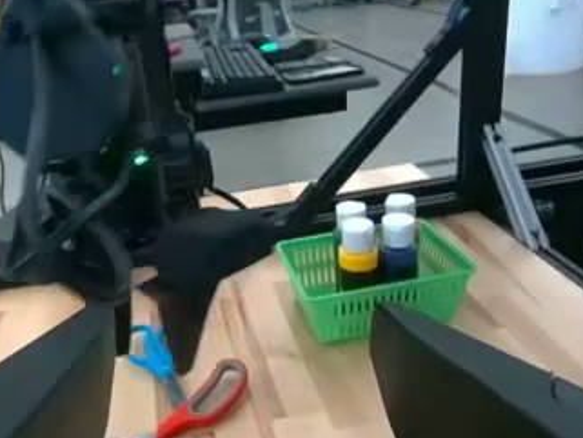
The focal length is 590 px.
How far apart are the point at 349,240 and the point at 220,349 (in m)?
0.151

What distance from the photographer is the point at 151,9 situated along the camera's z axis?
315 mm

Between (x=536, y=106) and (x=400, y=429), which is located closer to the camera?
(x=400, y=429)

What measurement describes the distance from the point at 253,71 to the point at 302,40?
353 mm

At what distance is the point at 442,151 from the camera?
3.052 m

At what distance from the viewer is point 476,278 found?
61.9 centimetres

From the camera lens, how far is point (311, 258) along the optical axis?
1.933 ft

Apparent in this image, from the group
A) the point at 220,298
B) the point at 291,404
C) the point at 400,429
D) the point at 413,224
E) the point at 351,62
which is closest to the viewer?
the point at 400,429

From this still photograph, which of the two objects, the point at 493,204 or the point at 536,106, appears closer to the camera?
the point at 493,204

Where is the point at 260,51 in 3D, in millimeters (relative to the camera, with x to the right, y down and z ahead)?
(-78, -402, 1423)

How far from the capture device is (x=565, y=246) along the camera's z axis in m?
0.800

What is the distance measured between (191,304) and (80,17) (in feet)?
0.554

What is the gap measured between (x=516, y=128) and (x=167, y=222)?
319.5cm

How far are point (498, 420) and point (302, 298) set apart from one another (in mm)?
447

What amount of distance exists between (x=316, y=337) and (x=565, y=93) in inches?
144.41

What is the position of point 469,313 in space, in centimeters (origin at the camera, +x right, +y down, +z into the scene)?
(15.8, 8.6, 56.8)

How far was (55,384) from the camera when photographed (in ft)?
0.226

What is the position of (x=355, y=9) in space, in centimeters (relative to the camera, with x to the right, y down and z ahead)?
(52.0, -177.9, 516.7)

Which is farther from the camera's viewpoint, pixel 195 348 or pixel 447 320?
pixel 447 320

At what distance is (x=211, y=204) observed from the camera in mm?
797

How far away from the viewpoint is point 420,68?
2.207 feet

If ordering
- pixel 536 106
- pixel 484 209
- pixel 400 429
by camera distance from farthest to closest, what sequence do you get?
pixel 536 106, pixel 484 209, pixel 400 429

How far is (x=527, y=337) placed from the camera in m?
0.532
